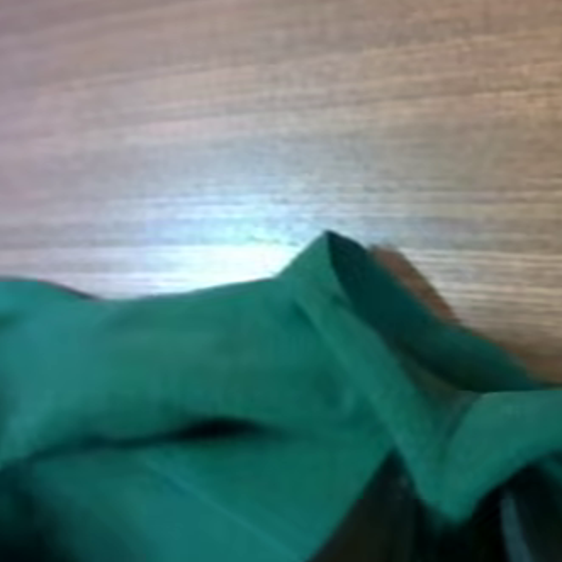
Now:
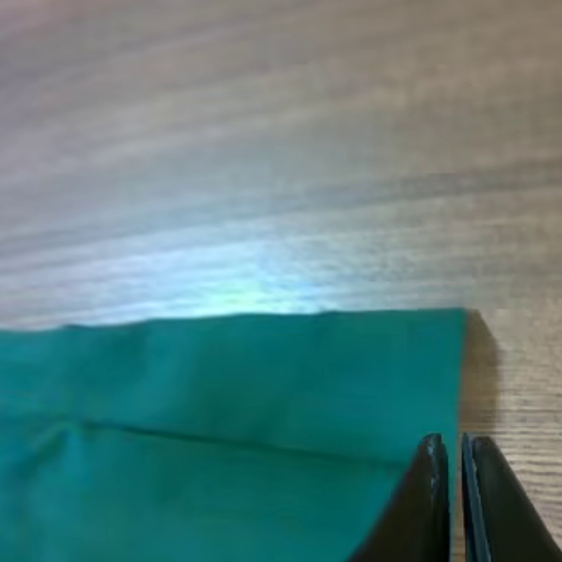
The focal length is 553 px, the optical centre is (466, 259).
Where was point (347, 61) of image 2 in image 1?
[464, 49]
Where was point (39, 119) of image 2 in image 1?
[66, 77]
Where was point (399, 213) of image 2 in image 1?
[535, 266]
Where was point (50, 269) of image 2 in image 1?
[82, 271]
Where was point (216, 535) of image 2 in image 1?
out of view
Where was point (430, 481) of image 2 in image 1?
on the gripper
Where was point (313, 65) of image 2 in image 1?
[418, 48]
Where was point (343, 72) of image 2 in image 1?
[459, 63]
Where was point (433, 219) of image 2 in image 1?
out of view
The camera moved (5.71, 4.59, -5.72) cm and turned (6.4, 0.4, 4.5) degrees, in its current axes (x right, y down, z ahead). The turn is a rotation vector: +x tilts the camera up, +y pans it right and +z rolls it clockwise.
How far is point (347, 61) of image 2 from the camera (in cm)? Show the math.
Match in image 1: (464, 49)
Lens distortion: small
Without the rotation = (464, 49) rotated by (-6.4, -0.4, -4.5) degrees = (447, 118)
Disparity in x = 447 - 347 = 100 px
Pixels from centre = 447 - 466 = -19 px
Depth = (focal length * move right - pixels from centre * move ahead) / disparity = (553 * 5.71 - (-19) * (-5.72)) / 100 = (3157.63 - 108.68) / 100 = 3048.95 / 100 = 30.5 cm
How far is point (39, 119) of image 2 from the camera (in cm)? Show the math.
Match in image 1: (66, 77)
Lens distortion: too large to triangulate
Estimated depth ≈ 37.5 cm
